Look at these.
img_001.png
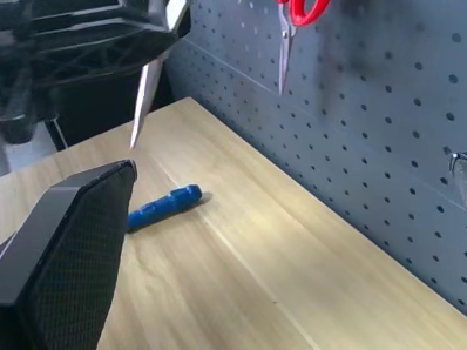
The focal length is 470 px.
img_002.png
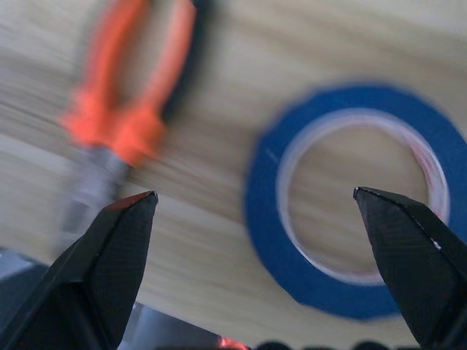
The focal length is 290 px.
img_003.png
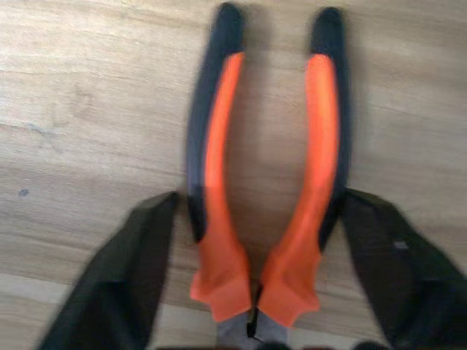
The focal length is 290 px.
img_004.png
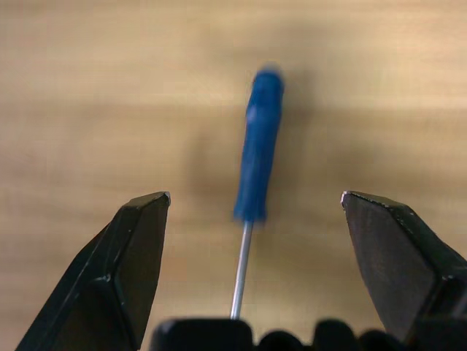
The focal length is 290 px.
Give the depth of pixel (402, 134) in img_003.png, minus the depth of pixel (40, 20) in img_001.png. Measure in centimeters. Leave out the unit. -12.9
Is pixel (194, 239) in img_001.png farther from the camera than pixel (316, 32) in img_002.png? Yes
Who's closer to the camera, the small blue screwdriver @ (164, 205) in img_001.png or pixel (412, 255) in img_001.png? pixel (412, 255) in img_001.png
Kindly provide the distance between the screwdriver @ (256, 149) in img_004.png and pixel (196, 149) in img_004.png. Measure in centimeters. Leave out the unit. 3.9
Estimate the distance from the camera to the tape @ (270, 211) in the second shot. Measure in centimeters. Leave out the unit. 15.1
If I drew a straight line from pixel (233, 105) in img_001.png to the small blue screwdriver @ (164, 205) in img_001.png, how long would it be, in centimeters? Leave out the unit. 16.1
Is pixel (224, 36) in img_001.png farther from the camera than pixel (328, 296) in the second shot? Yes
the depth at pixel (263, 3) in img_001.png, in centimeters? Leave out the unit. 39.0
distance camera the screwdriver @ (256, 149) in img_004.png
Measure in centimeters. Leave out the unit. 15.1
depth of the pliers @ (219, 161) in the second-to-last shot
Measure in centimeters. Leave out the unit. 9.2
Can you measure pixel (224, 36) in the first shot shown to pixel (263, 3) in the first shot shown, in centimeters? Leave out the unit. 11.4
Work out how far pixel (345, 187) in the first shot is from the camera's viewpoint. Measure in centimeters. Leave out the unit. 40.8
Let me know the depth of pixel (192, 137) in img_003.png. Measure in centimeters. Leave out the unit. 9.2
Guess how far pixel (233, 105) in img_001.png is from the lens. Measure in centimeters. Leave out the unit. 56.6
